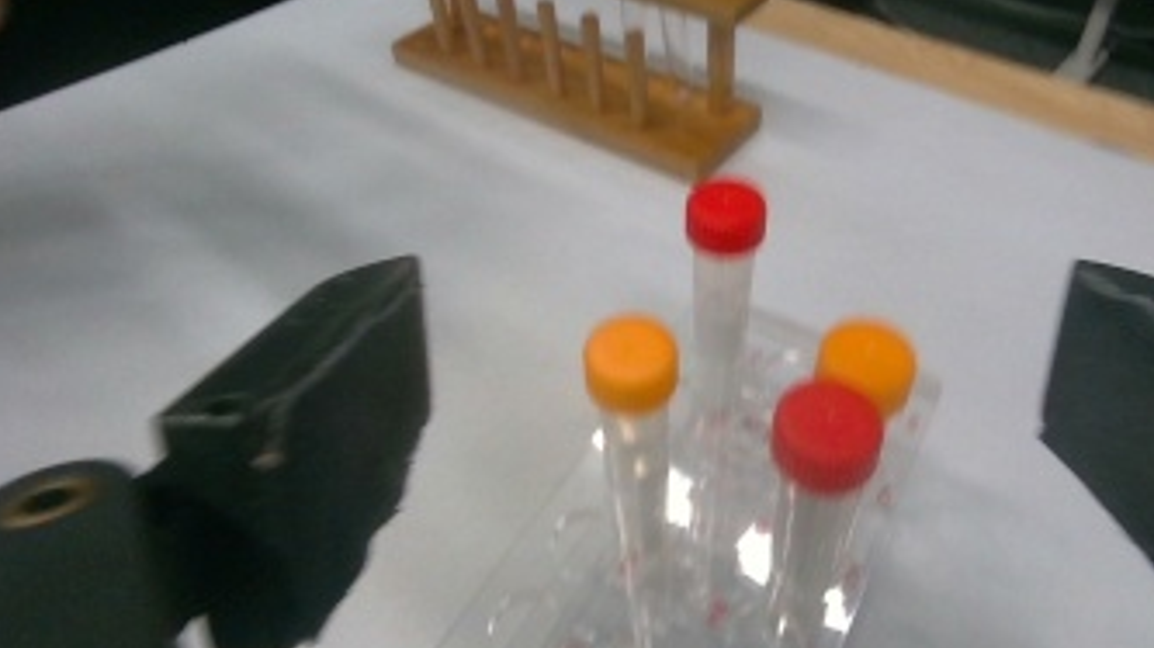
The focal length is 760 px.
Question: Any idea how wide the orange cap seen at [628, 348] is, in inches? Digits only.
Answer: 0.8

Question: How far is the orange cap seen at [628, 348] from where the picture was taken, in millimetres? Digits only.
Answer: 164

